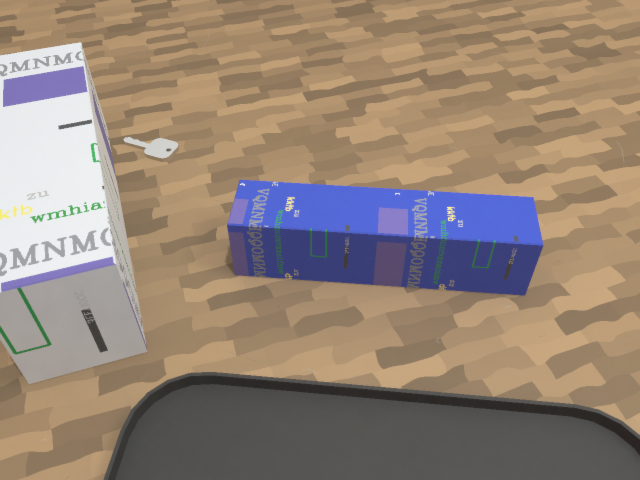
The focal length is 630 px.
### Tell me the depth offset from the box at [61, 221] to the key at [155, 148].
15.6 cm.

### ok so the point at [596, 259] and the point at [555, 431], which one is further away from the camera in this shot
The point at [596, 259].

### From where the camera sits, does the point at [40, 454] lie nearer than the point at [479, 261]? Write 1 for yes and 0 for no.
1

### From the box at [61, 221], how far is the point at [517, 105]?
36.8 cm.

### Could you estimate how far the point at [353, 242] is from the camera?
36.0 cm.

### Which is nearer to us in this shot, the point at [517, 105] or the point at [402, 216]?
The point at [402, 216].

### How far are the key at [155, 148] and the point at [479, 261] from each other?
25.6 cm.

